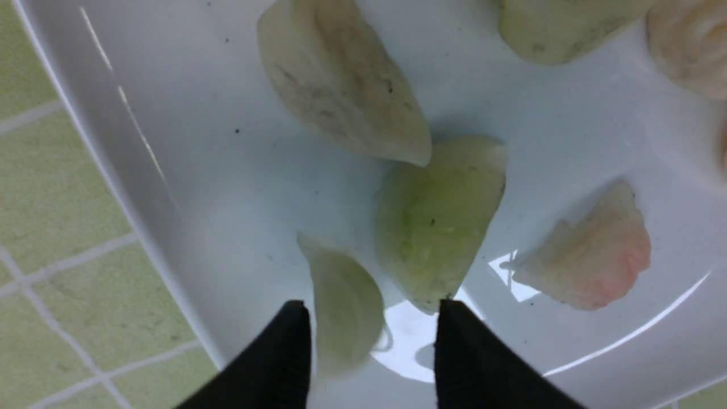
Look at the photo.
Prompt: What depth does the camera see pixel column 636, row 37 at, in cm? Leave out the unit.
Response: 14.8

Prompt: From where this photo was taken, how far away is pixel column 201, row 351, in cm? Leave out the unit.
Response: 16.7

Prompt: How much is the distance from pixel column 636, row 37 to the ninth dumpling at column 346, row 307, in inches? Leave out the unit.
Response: 4.6

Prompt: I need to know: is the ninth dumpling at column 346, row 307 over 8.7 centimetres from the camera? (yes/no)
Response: yes

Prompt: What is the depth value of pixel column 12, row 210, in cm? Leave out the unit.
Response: 14.1

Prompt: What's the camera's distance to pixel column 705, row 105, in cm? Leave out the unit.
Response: 15.9

